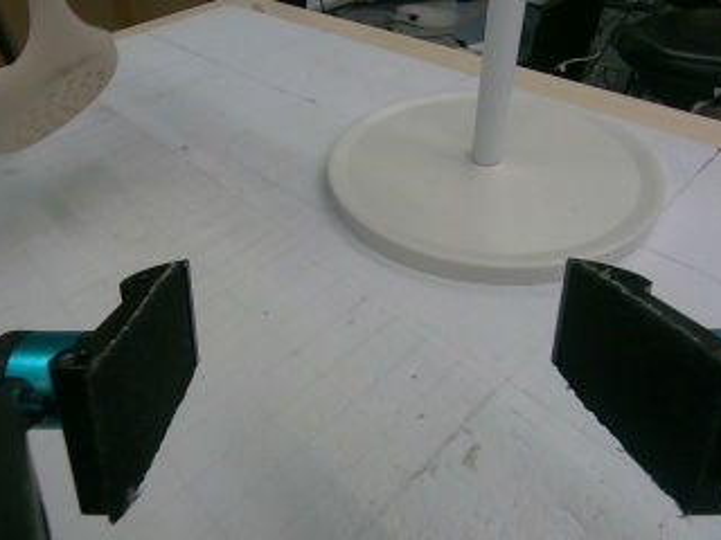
Question: Compute the depth of pixel (406, 142) in camera coordinates.
a. 13.6 inches
b. 22.3 inches
Answer: a

Question: What's the camera's distance to pixel (248, 95)?
a. 12.0 inches
b. 17.3 inches
Answer: b

Question: Is pixel (341, 118) further back in the scene than pixel (476, 469)?
a. No
b. Yes
Answer: b

Question: In terms of distance from the camera, does pixel (589, 280) exceed pixel (34, 365)?
a. No
b. Yes
Answer: b

Question: How much distance separates the camera from pixel (499, 331)?
a. 3.6 inches
b. 2.2 inches
c. 9.4 inches
d. 5.8 inches
Answer: c

Question: Next, the distance between pixel (248, 95) and pixel (341, 118).
a. 3.9 inches
b. 19.1 inches
c. 8.7 inches
Answer: a

